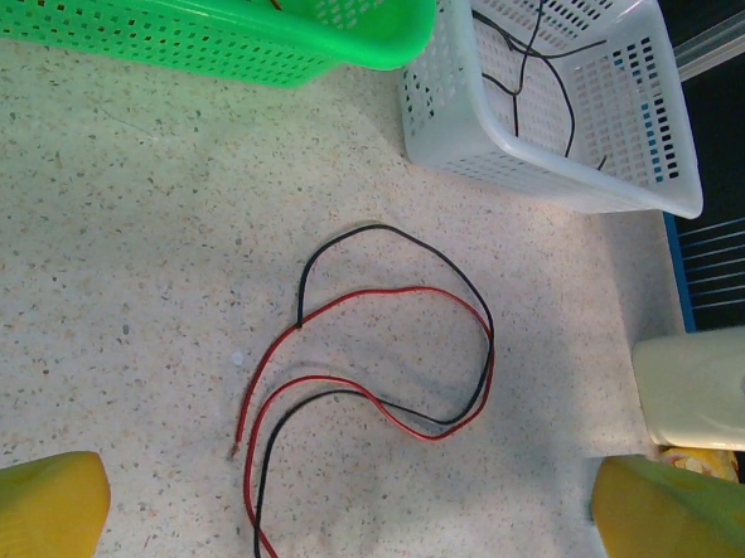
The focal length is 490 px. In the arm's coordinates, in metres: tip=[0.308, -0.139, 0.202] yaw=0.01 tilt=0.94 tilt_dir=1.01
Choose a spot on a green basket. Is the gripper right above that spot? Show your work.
Green basket: pixel (163, 40)
Going straight down, the gripper lands at: (120, 453)
Offset right in the picture ≈ -0.016 m (measured parallel to the ground, though from here the point appears right of the landing spot)
Offset up in the picture ≈ 0.204 m
Picture right, in the arm's axes = (cos(yaw), sin(yaw)) = (cos(0.01), sin(0.01)) = (1.000, 0.010)
Picture up, in the arm's axes = (-sin(yaw), cos(yaw)) = (-0.010, 1.000)
Move = offset right × picture right + offset up × picture up = -0.016 × (1.000, 0.010) + 0.204 × (-0.010, 1.000) = (-0.018, 0.204) m
Goal = tip + move = (0.308, -0.139) + (-0.018, 0.204) = (0.290, 0.065) m
Length of the move = √((-0.018)² + 0.204²) = 0.205 m
Lined up (within 0.02 m)? 0.205 ≥ 0.02, so no
